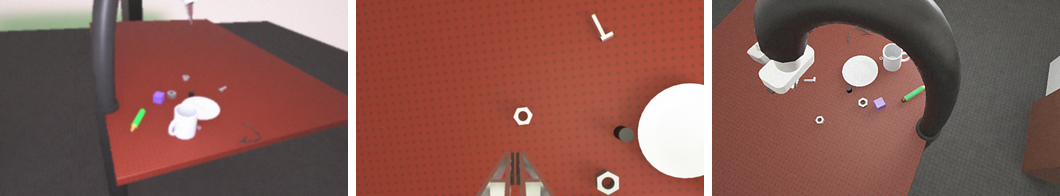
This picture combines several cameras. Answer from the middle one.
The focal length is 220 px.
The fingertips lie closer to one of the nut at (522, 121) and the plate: the nut.
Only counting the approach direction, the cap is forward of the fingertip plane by 20 cm.
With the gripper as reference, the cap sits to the right.
